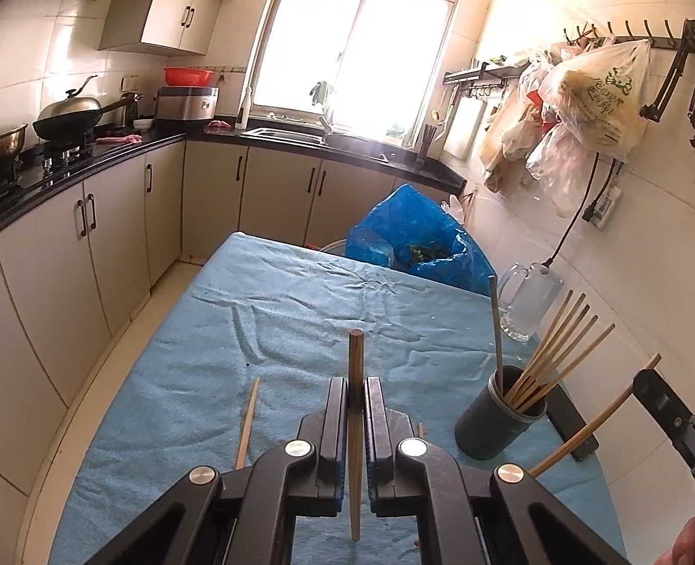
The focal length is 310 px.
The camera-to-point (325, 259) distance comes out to 0.630 meters.
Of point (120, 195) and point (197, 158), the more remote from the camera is point (197, 158).
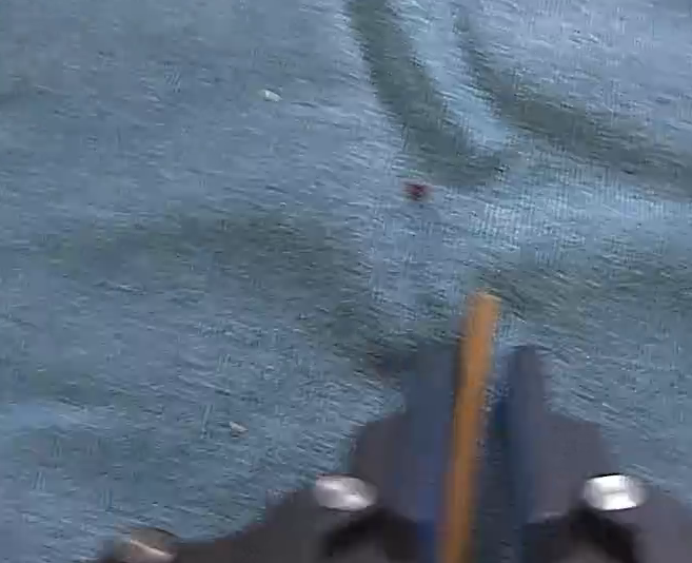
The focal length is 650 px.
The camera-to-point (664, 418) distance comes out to 0.124 meters.
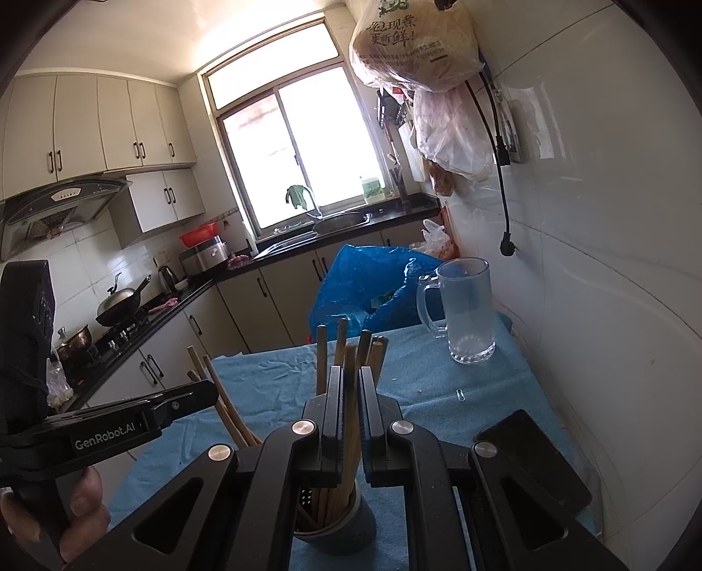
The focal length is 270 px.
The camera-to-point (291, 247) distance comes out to 1.531 meters.
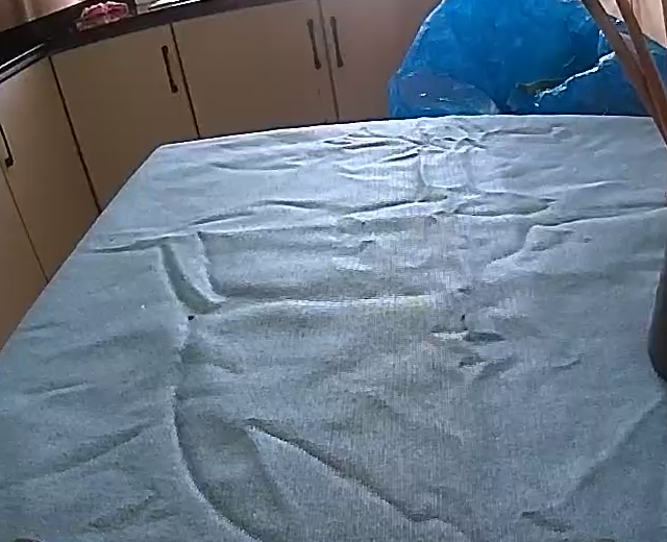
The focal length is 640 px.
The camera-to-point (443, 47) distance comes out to 0.833 meters.
